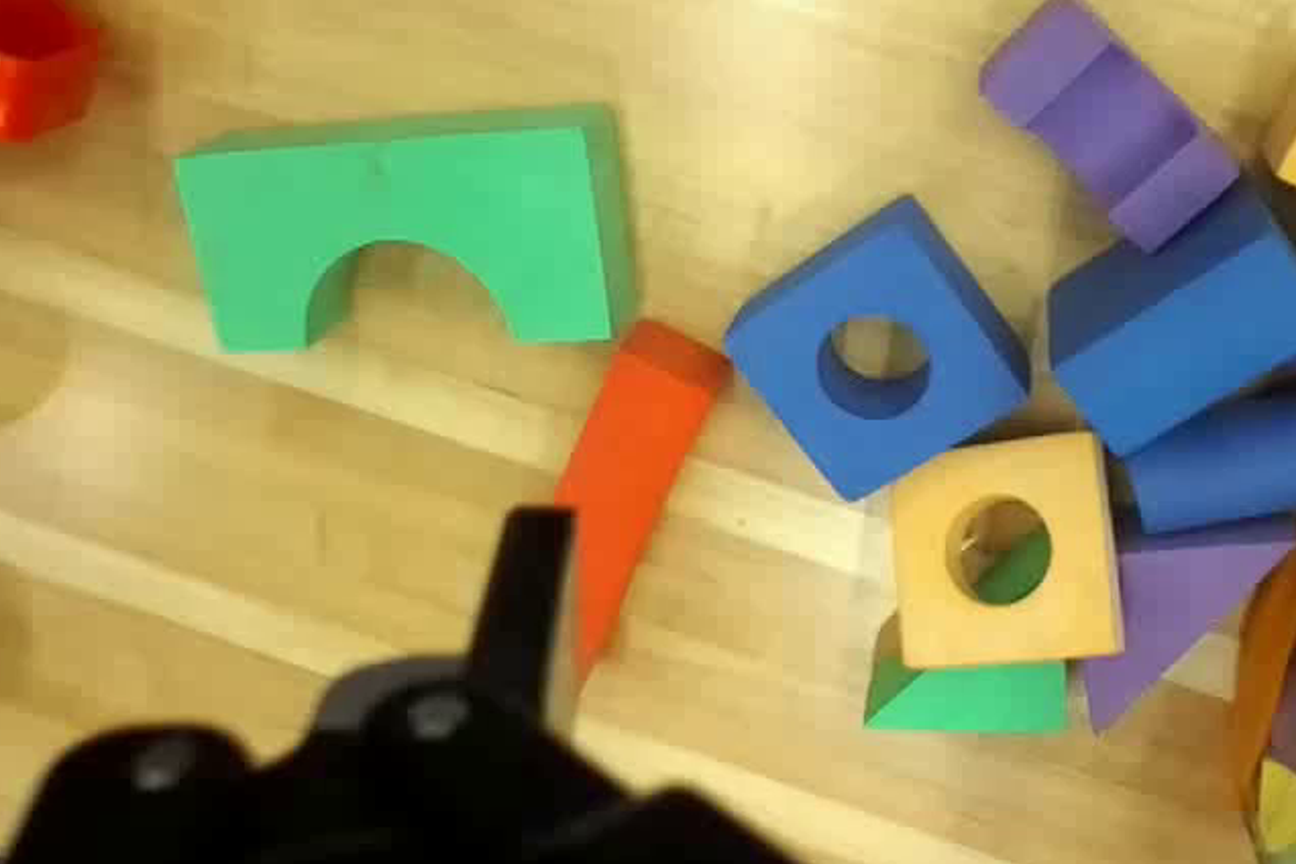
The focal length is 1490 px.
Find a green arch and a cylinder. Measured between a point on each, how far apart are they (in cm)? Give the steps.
Green arch: pixel (414, 208), depth ~ 51.0 cm
Cylinder: pixel (1254, 461), depth ~ 48.7 cm
Offset in the image plane ~ 29.1 cm
Depth offset = 51.0 - 48.7 = 2.3 cm
Straight-line distance = sqrt(offset in the image plane**2 + depth offset**2) = sqrt(29.1**2 + 2.3**2) = 29.2 cm
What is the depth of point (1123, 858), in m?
0.598
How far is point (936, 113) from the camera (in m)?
0.499
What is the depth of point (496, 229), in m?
0.508
